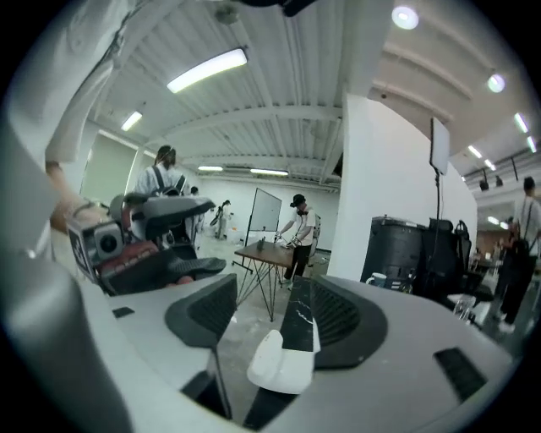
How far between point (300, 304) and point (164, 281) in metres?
0.435

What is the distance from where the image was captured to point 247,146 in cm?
331.8

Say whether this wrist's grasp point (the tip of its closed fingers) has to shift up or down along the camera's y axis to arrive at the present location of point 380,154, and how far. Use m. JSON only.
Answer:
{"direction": "up", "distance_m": 0.712}

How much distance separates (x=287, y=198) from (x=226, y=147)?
9.341 feet

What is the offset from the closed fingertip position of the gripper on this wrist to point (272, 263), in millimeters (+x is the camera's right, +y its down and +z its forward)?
(17, 446, 1105)

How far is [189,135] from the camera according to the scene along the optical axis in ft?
9.449

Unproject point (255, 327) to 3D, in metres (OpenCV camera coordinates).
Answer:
(-0.170, 1.229, 1.086)

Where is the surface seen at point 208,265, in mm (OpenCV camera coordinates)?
(-76, 63, 138)

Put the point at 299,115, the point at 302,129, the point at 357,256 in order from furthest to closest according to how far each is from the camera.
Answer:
the point at 302,129, the point at 299,115, the point at 357,256

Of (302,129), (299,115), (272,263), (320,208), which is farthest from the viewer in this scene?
(320,208)

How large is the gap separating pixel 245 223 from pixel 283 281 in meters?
2.995

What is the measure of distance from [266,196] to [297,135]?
5.048 ft

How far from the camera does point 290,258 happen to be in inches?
56.42

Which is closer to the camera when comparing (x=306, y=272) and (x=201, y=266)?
(x=201, y=266)

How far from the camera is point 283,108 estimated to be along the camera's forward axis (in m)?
1.696

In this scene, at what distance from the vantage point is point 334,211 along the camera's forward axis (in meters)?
4.536

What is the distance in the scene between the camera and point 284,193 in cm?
497.9

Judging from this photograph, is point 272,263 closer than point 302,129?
Yes

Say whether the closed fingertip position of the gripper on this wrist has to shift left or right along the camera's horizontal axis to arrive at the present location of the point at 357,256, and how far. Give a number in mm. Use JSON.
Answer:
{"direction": "right", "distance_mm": 704}

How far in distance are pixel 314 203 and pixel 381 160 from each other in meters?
3.657

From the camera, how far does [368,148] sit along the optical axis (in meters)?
0.922

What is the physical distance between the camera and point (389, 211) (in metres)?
1.060

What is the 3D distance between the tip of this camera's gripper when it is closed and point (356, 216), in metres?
1.067

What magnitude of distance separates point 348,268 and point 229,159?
4.457 metres

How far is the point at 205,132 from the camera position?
2738 millimetres

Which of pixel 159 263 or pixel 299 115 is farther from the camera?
pixel 299 115

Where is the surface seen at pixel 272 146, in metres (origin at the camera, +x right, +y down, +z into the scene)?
(0.027, -1.731, 3.095)
